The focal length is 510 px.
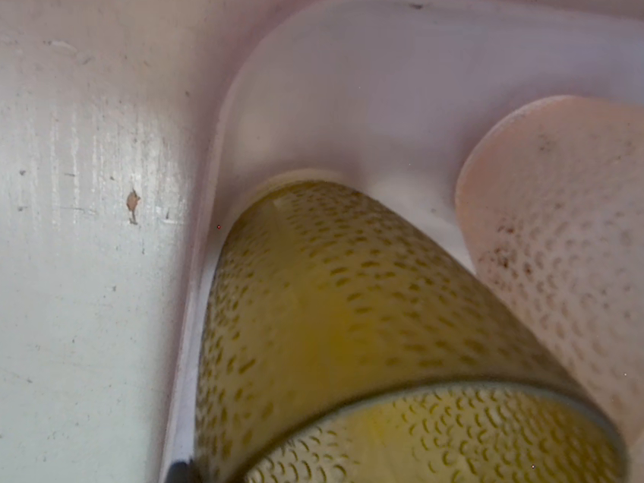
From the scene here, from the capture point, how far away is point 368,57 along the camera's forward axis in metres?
0.130

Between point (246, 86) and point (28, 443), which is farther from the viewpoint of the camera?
point (28, 443)

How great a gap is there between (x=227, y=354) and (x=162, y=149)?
61 millimetres

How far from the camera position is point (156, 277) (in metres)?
0.152

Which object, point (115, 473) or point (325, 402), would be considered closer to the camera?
point (325, 402)

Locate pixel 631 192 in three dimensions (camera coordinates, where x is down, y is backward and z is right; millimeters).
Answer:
(-10, -119, 59)

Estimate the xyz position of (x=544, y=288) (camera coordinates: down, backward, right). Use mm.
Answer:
(9, -127, 46)

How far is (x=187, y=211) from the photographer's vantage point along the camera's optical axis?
0.470 feet

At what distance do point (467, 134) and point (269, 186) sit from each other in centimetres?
5.8

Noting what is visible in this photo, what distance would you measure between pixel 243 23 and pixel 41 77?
0.051 meters

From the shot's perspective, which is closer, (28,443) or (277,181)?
(277,181)

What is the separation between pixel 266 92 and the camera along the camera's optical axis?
12.5 cm

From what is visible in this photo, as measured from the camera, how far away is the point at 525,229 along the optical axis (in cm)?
13.4

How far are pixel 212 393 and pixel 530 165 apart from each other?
0.308ft

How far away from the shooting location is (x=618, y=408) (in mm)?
106

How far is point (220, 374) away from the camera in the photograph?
0.092m

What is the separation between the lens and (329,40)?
0.124 metres

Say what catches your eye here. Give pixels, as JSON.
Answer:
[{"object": "olive-brown glass", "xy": [375, 349]}]
